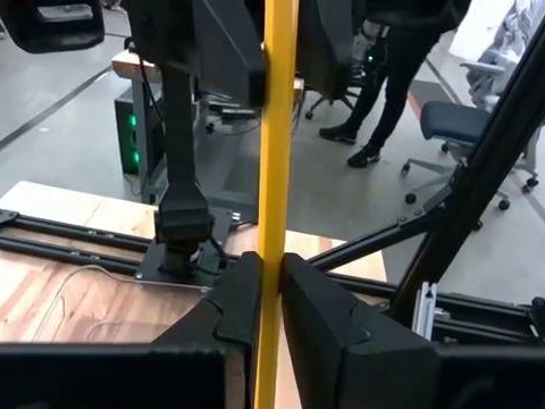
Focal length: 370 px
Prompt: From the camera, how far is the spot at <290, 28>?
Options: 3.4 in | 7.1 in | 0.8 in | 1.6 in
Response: 3.4 in

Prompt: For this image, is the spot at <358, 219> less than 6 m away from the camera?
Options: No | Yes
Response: Yes

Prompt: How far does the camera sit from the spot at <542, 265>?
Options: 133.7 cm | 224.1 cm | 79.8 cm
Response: 224.1 cm

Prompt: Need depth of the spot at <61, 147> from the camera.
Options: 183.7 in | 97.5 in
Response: 97.5 in

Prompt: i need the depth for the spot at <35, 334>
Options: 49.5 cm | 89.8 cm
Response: 49.5 cm

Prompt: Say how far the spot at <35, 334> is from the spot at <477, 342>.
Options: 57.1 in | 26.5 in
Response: 26.5 in

